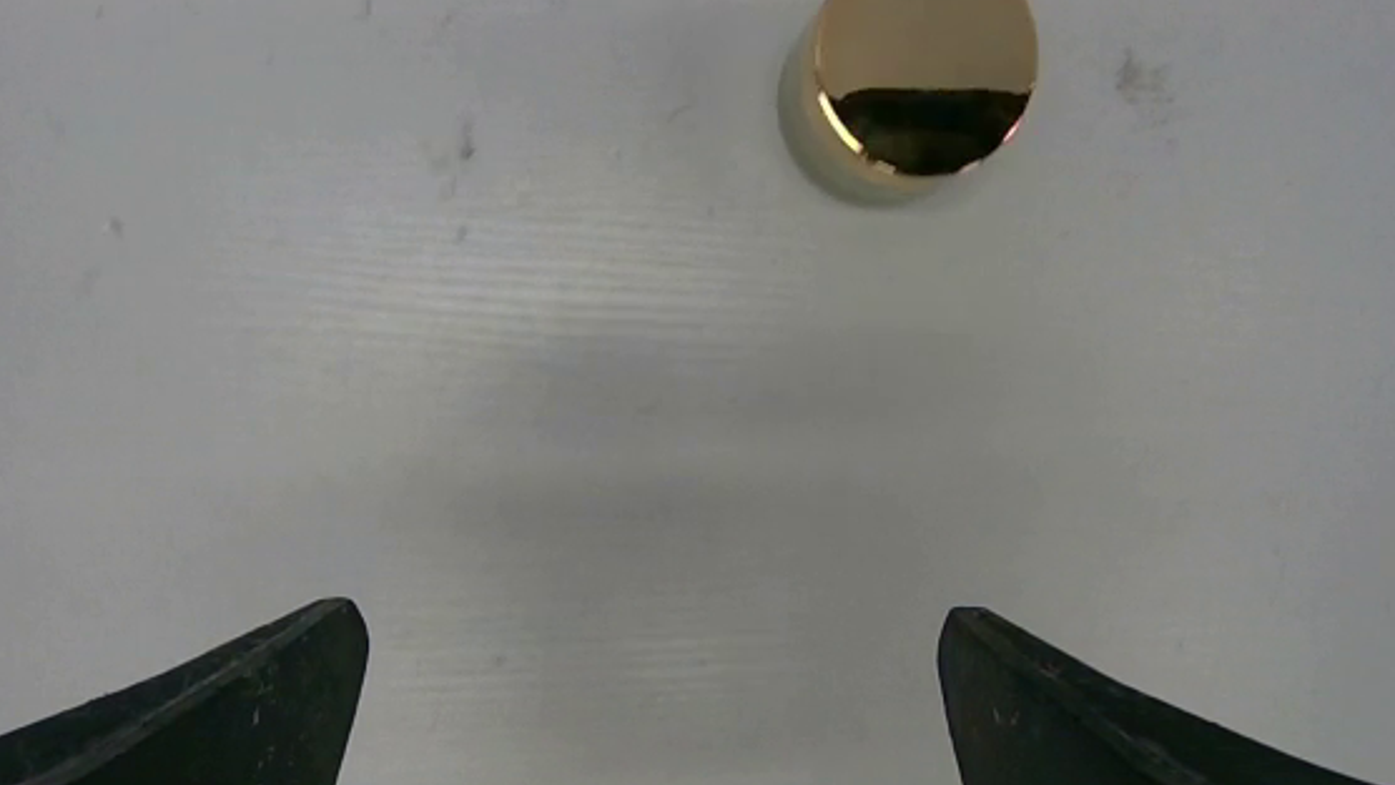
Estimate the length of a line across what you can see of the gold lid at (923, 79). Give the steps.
True size ~ 5.5 cm
Endpoints: (819, 15), (1013, 135)
Apparent size = sqrt((1013 - 819)**2 + (135 - 15)**2) = 228 px
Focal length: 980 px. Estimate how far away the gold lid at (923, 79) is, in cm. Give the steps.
Depth = focal length * true size / apparent size = 980 * 5.5 / 228 = 23.6 cm
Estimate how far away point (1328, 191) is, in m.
0.29
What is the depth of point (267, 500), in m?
0.28
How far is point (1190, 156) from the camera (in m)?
0.29
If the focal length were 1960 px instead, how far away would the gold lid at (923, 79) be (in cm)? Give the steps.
Depth = focal length * true size / apparent size = 1960 * 5.5 / 228 = 47.3 cm
